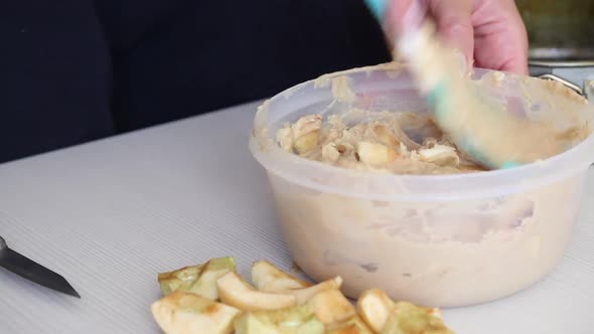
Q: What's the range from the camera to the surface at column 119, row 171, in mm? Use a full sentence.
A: The z-distance from the camera to the surface at column 119, row 171 is 1044 mm.
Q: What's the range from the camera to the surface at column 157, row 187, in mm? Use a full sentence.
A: The z-distance from the camera to the surface at column 157, row 187 is 1002 mm.
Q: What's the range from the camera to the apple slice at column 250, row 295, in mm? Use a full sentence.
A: The z-distance from the camera to the apple slice at column 250, row 295 is 758 mm.
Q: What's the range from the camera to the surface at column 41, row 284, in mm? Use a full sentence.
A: The z-distance from the camera to the surface at column 41, row 284 is 824 mm.
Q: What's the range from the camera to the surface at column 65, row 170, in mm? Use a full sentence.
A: The z-distance from the camera to the surface at column 65, row 170 is 1053 mm.
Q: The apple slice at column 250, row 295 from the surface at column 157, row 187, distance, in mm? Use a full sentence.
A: The Euclidean distance from the apple slice at column 250, row 295 to the surface at column 157, row 187 measures 269 mm.
